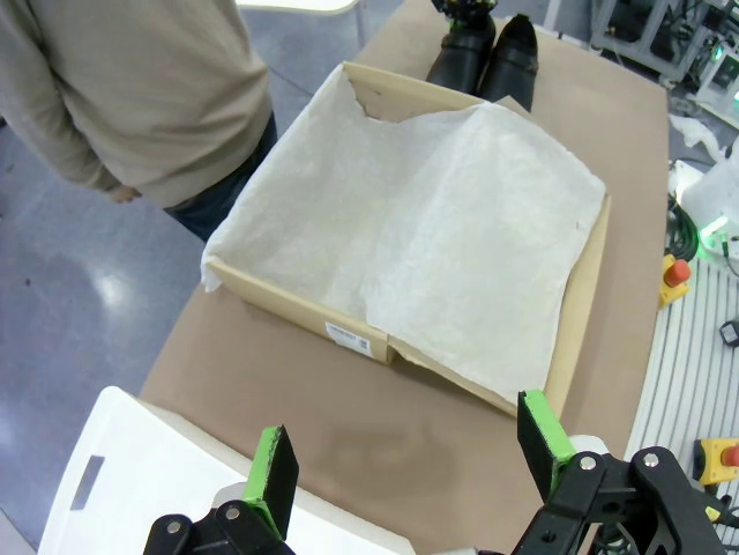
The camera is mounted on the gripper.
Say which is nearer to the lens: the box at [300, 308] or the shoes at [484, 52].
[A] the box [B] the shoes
A
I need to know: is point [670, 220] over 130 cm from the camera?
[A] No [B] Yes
A
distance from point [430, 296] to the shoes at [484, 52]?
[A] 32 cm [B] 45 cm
B
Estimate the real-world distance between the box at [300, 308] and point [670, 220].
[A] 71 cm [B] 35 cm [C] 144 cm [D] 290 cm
A
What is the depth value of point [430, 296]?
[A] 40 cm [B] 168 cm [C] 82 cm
A
